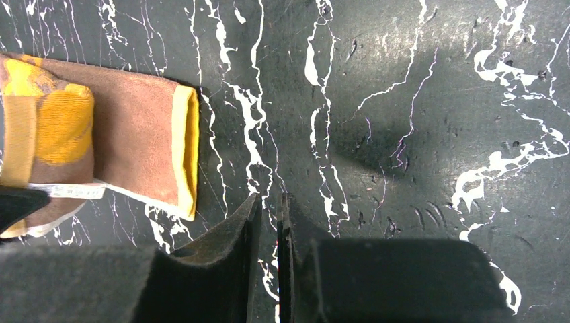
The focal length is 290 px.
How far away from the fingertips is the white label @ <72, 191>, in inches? 7.7 in
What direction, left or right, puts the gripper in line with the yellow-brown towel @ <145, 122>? left
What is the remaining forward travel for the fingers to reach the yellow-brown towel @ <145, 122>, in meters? 0.119 m
